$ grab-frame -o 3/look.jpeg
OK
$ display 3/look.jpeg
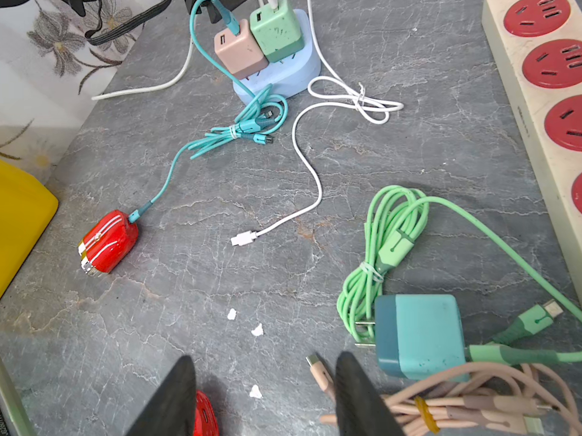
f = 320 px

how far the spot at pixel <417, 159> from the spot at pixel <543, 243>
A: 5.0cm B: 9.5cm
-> B
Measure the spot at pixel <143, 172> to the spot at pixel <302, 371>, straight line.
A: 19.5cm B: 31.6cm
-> B
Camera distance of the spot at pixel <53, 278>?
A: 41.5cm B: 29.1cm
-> A
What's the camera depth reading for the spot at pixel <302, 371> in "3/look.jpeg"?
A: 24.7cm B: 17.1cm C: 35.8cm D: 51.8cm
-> A
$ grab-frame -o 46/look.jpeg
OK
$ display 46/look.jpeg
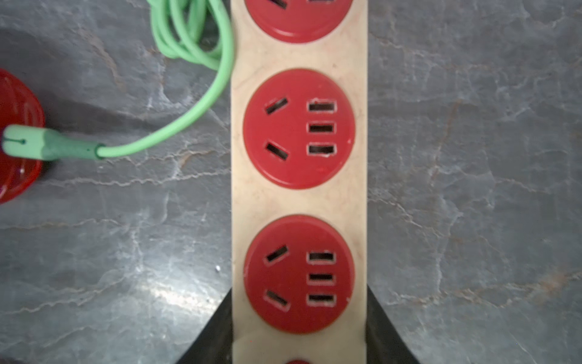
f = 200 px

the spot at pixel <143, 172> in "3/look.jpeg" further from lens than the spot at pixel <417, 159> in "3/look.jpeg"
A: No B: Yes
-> B
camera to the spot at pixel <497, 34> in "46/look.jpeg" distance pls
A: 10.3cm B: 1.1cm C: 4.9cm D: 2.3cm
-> A
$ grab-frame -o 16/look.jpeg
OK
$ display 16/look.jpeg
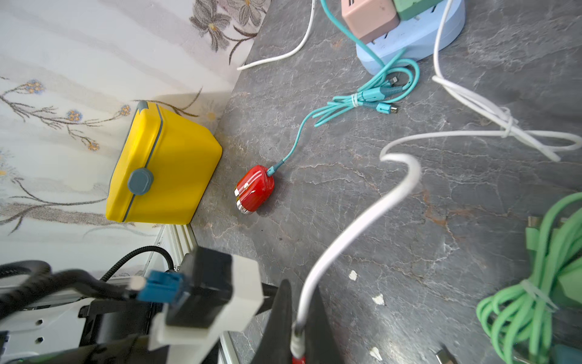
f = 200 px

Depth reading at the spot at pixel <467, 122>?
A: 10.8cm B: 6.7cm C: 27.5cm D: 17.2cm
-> D
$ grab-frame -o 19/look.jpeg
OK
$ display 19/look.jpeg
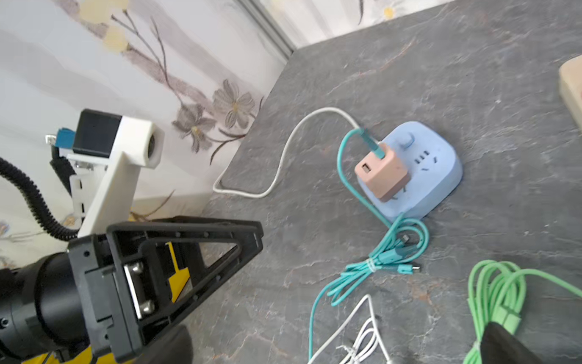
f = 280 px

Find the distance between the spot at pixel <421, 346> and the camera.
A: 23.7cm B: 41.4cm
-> A
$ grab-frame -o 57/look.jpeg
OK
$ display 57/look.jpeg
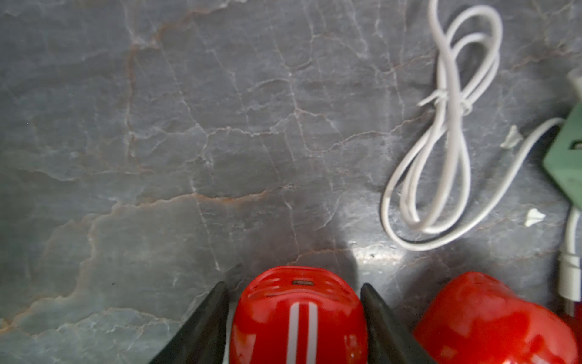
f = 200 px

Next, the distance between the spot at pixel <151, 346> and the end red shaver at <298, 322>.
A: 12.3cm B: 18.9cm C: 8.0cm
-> C
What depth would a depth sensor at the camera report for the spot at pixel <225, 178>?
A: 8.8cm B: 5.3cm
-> A
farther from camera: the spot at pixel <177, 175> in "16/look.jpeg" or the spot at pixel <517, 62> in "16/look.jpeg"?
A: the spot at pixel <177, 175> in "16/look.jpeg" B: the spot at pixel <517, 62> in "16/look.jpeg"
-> A
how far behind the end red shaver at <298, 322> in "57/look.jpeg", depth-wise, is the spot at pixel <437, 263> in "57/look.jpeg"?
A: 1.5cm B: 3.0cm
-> B
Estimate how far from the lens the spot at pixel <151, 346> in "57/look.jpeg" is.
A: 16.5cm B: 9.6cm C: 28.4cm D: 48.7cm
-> B
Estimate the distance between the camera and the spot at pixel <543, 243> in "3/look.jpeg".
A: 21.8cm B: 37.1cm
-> A
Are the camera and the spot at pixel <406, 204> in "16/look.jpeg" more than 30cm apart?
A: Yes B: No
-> B
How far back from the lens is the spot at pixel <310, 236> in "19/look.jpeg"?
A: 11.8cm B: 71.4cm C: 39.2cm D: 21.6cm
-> C
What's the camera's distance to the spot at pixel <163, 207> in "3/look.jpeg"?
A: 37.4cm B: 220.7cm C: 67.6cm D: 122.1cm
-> A
